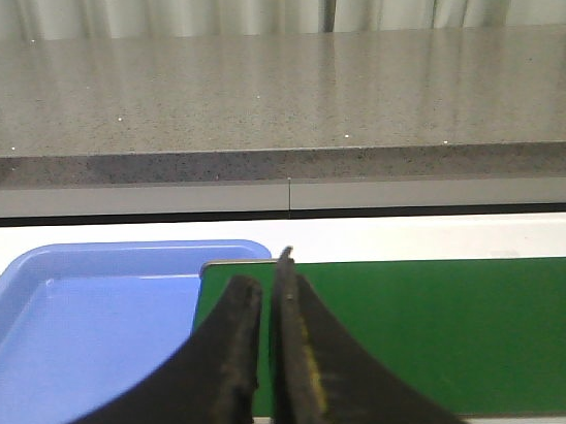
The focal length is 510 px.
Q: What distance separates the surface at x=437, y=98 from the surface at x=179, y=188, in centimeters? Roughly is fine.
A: 39cm.
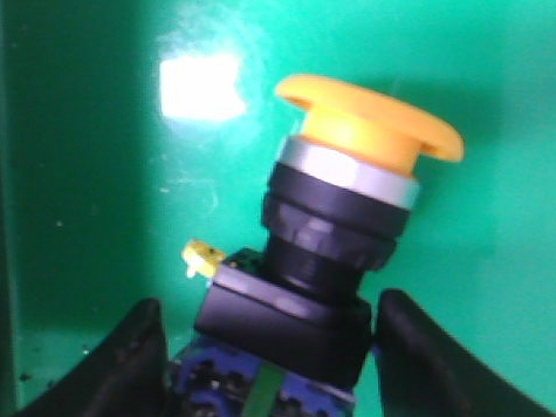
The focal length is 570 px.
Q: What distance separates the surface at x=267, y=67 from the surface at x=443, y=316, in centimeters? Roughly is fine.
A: 8cm.
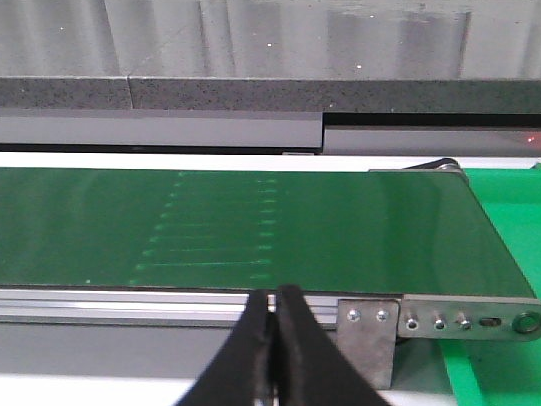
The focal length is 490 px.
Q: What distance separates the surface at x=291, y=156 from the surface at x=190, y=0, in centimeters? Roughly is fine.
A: 62cm.
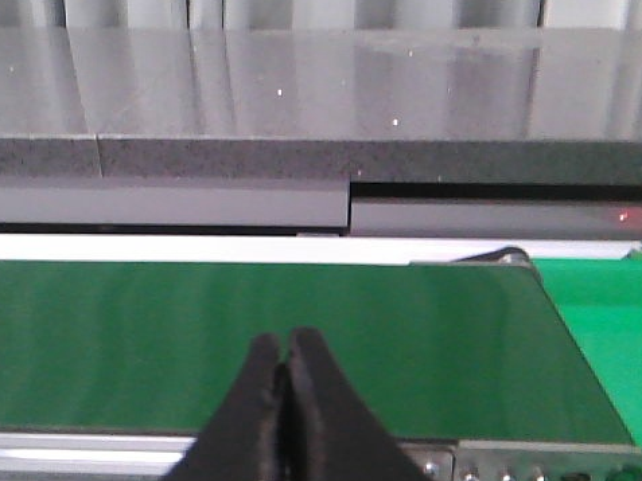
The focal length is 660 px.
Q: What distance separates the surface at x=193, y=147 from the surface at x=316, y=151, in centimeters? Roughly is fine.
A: 11cm.
